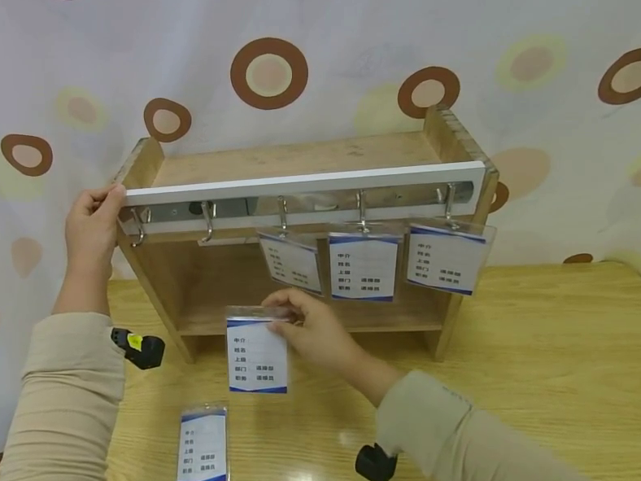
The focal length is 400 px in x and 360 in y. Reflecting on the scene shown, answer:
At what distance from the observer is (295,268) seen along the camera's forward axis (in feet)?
1.505

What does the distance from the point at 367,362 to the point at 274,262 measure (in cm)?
15.8

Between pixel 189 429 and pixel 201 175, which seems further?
pixel 189 429

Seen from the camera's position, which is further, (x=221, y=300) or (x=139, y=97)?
(x=221, y=300)

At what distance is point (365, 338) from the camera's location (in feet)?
2.237

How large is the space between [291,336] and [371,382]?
0.293ft

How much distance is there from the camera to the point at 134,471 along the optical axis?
1.716 feet

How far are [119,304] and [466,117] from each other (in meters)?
0.692

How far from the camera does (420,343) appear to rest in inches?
26.76

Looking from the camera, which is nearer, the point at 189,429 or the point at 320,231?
the point at 320,231

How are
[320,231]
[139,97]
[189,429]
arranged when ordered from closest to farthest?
1. [320,231]
2. [139,97]
3. [189,429]

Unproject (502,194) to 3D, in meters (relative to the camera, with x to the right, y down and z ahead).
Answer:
(0.263, -0.078, 0.655)

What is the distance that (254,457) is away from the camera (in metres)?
0.543

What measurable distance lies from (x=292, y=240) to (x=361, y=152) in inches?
7.96

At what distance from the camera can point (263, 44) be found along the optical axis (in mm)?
489

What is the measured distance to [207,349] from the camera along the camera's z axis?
665mm

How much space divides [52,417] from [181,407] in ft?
1.199

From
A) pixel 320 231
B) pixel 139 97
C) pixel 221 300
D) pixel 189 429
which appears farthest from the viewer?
pixel 221 300

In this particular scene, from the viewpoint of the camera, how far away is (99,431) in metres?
0.287

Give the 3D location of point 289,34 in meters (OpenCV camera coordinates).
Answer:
(-0.038, -0.280, 0.484)

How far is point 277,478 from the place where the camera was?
20.58 inches

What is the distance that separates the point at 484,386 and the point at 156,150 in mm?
583

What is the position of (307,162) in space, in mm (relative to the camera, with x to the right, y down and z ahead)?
(-17, -113, 525)
